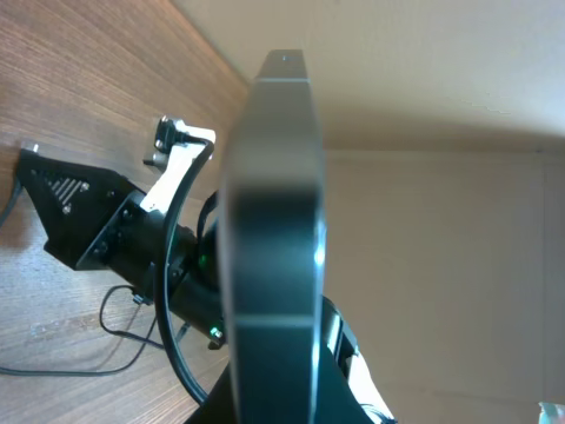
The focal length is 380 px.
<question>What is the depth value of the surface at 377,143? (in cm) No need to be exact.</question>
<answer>about 102 cm</answer>
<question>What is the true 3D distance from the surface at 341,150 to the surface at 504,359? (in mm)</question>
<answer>about 702 mm</answer>
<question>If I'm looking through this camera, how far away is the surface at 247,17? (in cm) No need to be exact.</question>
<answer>about 51 cm</answer>
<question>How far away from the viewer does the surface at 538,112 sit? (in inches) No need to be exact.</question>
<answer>about 29 in</answer>
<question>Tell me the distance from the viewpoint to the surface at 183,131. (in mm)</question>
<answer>about 295 mm</answer>
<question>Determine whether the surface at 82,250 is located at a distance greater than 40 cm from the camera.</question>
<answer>no</answer>
